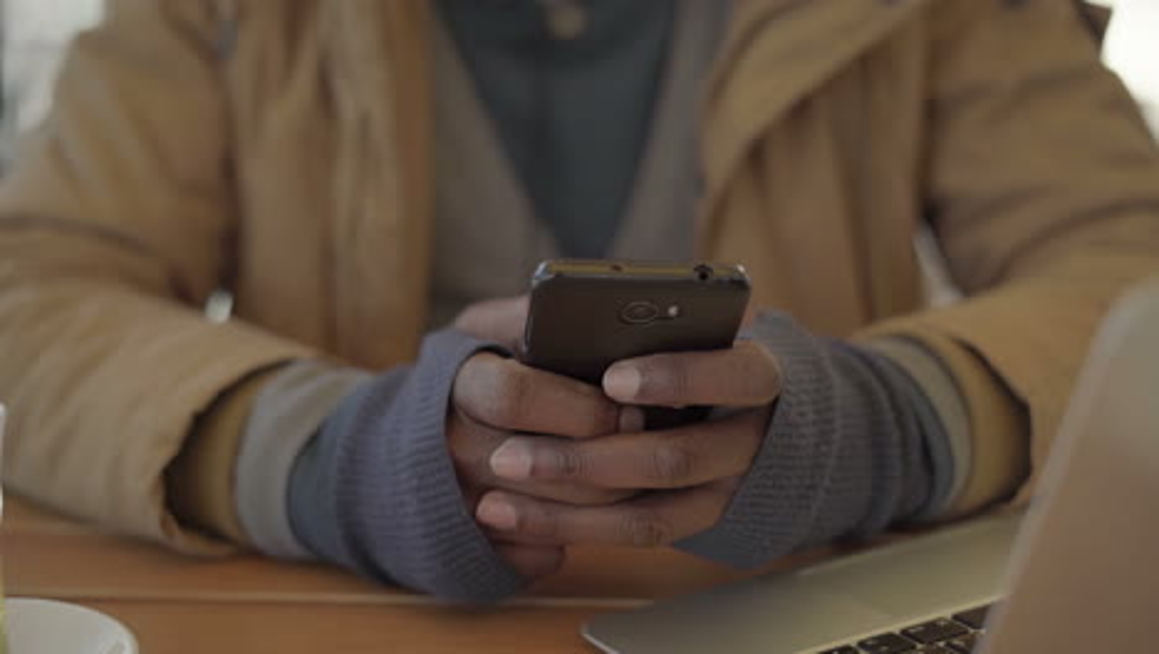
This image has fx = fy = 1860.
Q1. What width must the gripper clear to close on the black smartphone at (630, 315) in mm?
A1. 72 millimetres

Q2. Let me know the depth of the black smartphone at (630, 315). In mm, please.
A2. 609 millimetres

